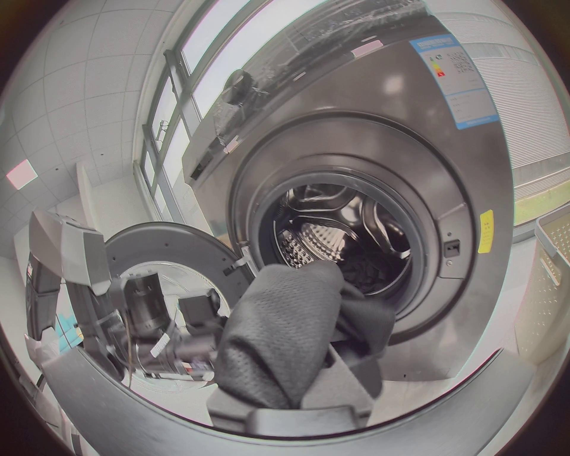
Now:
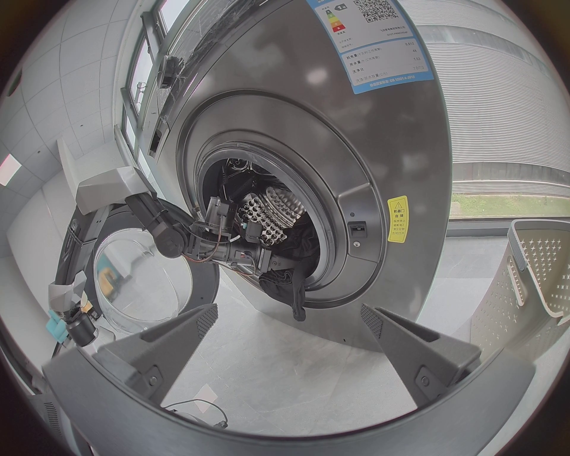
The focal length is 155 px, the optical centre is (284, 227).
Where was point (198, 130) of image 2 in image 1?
[272, 152]
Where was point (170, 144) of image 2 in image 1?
[224, 168]
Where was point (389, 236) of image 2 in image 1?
[479, 248]
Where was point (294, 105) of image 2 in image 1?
[404, 132]
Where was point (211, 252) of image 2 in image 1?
moved
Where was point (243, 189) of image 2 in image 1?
[282, 226]
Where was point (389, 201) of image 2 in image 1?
[481, 216]
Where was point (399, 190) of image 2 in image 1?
[487, 205]
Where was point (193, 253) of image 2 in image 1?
moved
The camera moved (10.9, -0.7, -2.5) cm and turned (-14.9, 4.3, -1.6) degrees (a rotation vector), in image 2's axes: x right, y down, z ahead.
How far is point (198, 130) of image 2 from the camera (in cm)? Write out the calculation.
In image 1: (272, 152)
Lens distortion: too large to triangulate
Depth ≈ 20.4 cm
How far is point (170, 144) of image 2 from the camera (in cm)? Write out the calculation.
In image 1: (224, 168)
Lens distortion: too large to triangulate
Depth ≈ 25.9 cm
